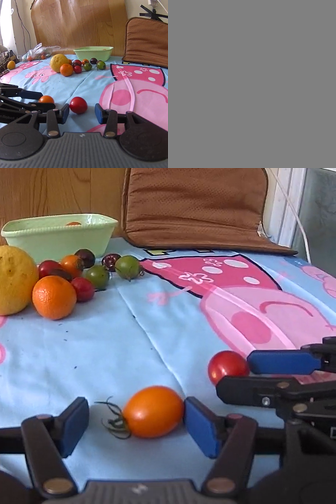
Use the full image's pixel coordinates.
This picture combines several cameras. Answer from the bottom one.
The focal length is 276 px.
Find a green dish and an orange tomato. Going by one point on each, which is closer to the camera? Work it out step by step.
Green dish: pixel (59, 233), depth: about 33.5 cm
Orange tomato: pixel (151, 416), depth: about 13.9 cm
Compare the depths: 13.9 < 33.5
Answer: orange tomato
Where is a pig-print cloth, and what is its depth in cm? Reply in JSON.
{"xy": [96, 337], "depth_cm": 22.1}
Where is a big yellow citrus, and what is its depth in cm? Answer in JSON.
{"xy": [5, 279], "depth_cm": 21.4}
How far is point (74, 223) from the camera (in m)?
0.456
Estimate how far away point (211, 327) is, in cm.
24.5
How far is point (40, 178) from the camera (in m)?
0.442
